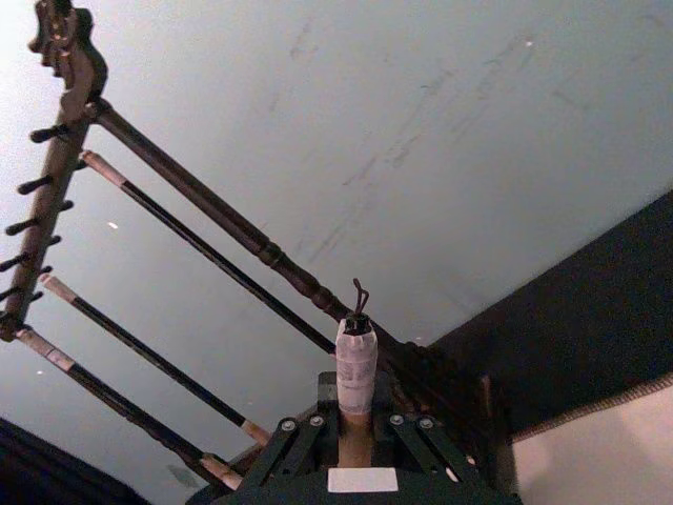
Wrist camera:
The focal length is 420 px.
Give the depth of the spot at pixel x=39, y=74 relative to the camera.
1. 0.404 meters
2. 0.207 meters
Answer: 1
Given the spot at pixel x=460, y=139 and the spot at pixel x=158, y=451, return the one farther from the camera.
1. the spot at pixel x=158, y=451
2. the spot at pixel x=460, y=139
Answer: 1
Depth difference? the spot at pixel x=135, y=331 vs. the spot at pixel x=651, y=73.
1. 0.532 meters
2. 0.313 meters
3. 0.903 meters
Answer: 2
